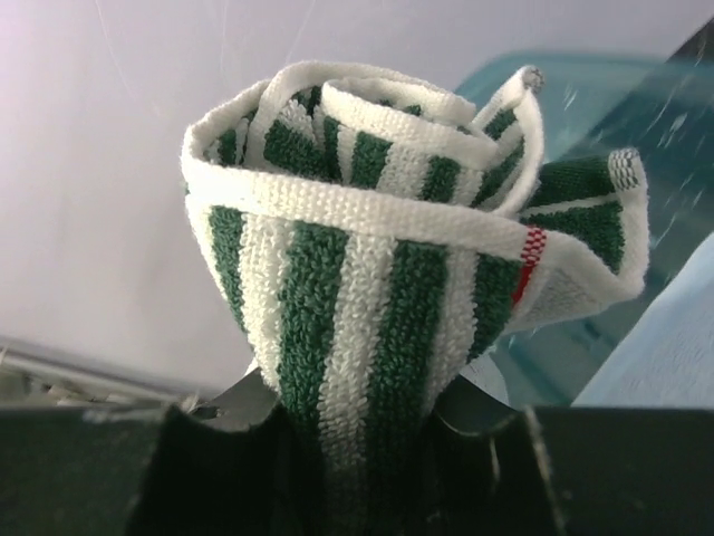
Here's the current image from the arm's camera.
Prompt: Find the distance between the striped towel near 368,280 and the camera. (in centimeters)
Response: 6.7

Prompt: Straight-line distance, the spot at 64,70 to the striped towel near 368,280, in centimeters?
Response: 38.6

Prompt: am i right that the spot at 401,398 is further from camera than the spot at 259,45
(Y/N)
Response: N

